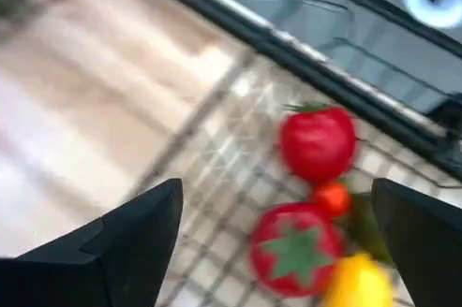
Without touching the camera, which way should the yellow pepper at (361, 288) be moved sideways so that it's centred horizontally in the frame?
left

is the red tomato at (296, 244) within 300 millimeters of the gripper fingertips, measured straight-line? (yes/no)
yes

